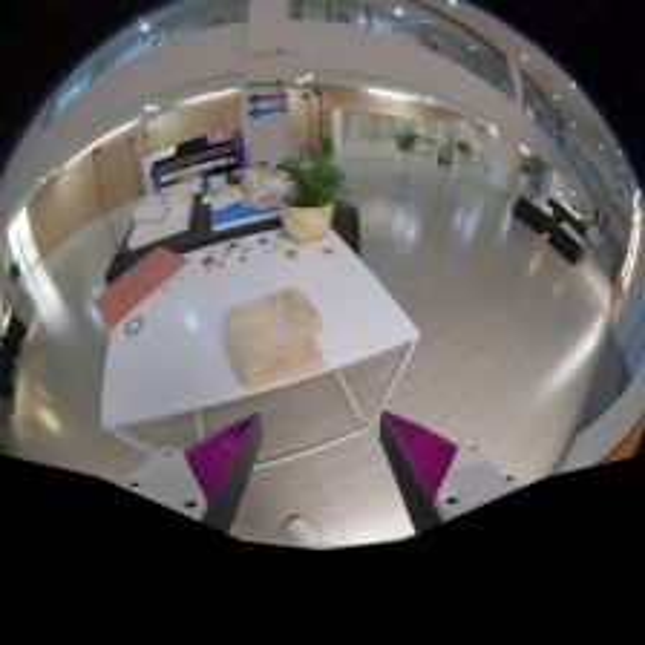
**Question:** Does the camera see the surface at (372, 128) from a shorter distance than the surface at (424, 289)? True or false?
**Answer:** False.

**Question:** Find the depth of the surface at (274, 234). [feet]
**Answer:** 2.9

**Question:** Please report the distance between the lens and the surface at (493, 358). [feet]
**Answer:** 4.9

